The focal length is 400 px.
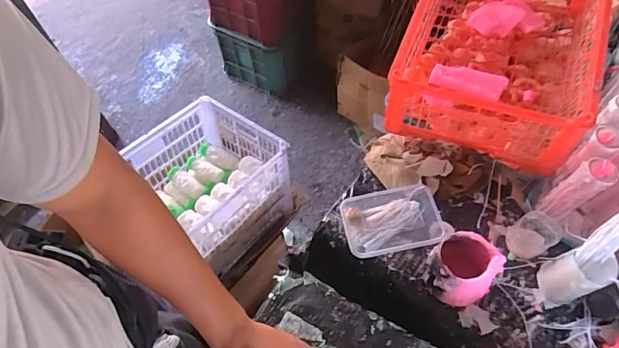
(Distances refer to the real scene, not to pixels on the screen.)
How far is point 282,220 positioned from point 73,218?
0.67m

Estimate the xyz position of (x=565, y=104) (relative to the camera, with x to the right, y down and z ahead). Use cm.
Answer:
(47.6, -13.0, 74.8)

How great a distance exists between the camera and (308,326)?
0.64 metres

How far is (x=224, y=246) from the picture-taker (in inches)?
35.40

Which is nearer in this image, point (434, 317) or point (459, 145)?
point (434, 317)

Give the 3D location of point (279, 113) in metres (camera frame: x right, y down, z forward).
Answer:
(-0.124, -0.251, 1.666)

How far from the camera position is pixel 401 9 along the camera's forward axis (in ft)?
4.99

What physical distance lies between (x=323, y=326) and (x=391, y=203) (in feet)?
0.79

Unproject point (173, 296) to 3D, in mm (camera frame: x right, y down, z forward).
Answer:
(-158, 142, 465)

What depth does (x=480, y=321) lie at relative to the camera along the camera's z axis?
0.63 m

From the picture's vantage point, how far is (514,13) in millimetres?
868

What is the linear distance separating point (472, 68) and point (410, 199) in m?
0.32

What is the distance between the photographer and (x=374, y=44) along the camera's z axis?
5.000ft

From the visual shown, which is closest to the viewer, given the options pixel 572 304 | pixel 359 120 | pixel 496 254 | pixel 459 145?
pixel 496 254

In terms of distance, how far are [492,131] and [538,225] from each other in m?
0.18

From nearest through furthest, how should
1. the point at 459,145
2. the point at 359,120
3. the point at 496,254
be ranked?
the point at 496,254 → the point at 459,145 → the point at 359,120

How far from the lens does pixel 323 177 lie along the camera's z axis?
1.53 meters

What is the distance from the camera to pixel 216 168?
1017mm

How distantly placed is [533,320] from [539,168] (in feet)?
0.85

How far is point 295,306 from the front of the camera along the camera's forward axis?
2.135 ft

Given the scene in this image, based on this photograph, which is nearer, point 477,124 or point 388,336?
point 388,336

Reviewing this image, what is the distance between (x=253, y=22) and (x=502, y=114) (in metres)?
1.04

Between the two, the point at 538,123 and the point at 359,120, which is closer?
the point at 538,123
